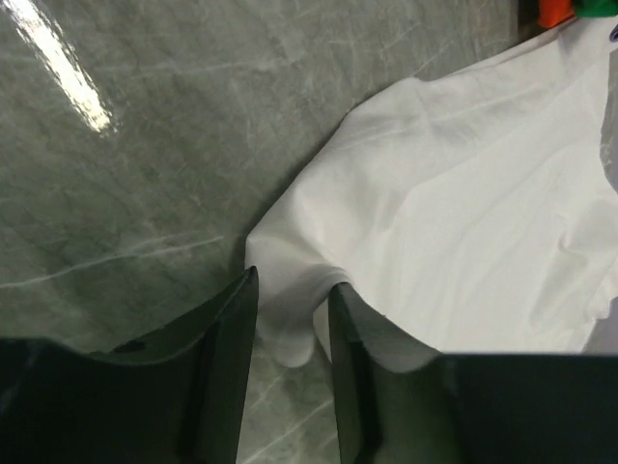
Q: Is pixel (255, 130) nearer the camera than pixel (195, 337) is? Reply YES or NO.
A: NO
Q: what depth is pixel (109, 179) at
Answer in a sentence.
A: It's about 13 cm away.
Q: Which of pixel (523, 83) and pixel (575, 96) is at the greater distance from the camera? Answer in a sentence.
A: That would be pixel (575, 96).
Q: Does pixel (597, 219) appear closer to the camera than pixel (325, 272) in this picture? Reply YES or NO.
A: NO
